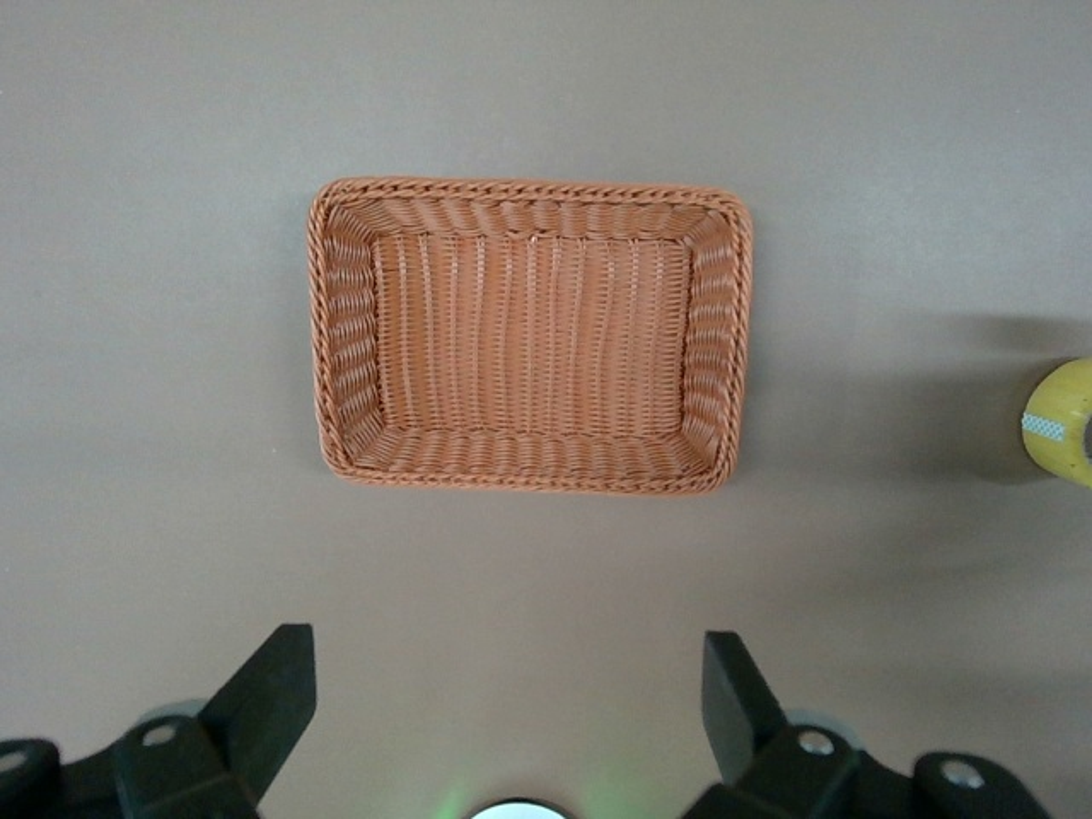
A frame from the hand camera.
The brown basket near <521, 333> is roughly 10 inches across.
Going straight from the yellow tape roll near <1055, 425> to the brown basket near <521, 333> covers 18 inches.
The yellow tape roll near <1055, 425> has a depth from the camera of 22 inches.
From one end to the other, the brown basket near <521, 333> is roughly 13 inches.
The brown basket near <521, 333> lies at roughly 23 inches from the camera.
